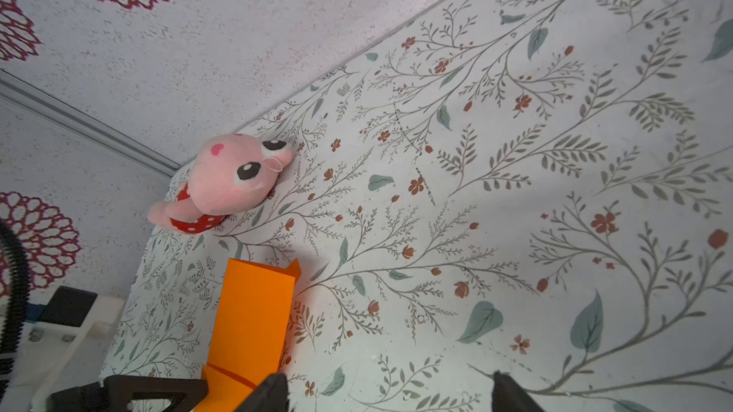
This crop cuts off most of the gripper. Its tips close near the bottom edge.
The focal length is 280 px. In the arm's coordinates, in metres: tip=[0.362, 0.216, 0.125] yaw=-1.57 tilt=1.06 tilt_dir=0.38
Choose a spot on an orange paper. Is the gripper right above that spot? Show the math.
Orange paper: pixel (256, 300)
Going straight down, the gripper lands at: (482, 387)
Gap right in the image ~ -0.195 m
Gap up in the image ~ 0.071 m
Image right, in the arm's axes = (cos(yaw), sin(yaw)) = (cos(-1.57), sin(-1.57)) = (0.001, -1.000)
Image up, in the arm's axes = (-sin(yaw), cos(yaw)) = (1.000, 0.001)
Move = gap right * image right + gap up * image up = -0.195 * (0.001, -1.000) + 0.071 * (1.000, 0.001) = (0.071, 0.195) m
Target = tip + move = (0.362, 0.216) + (0.071, 0.195) = (0.433, 0.411) m
Distance to move = sqrt(0.071**2 + 0.195**2) = 0.208 m
Lined up (within 0.02 m)? 0.208 >= 0.02, so no
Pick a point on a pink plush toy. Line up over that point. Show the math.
Pink plush toy: pixel (239, 164)
Going straight down, the gripper lands at: (482, 387)
Gap right in the image ~ -0.230 m
Gap up in the image ~ 0.221 m
Image right, in the arm's axes = (cos(yaw), sin(yaw)) = (cos(-1.57), sin(-1.57)) = (0.001, -1.000)
Image up, in the arm's axes = (-sin(yaw), cos(yaw)) = (1.000, 0.001)
Move = gap right * image right + gap up * image up = -0.230 * (0.001, -1.000) + 0.221 * (1.000, 0.001) = (0.221, 0.230) m
Target = tip + move = (0.362, 0.216) + (0.221, 0.230) = (0.583, 0.446) m
Distance to move = sqrt(0.221**2 + 0.230**2) = 0.319 m
Lined up before the move (within 0.02 m)? 0.319 >= 0.02, so no
